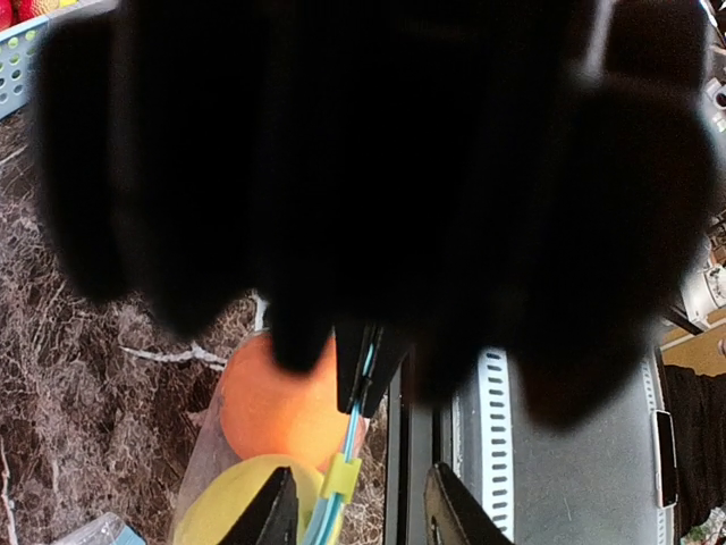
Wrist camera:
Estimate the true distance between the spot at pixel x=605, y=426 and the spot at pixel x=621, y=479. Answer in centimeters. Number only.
7.6

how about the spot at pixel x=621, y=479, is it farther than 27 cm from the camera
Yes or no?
yes

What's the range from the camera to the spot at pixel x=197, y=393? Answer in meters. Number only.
0.211

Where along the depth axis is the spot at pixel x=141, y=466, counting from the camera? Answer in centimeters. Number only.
17.6

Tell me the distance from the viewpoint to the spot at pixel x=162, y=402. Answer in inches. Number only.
7.8

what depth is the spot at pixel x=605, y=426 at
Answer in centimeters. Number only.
36.9

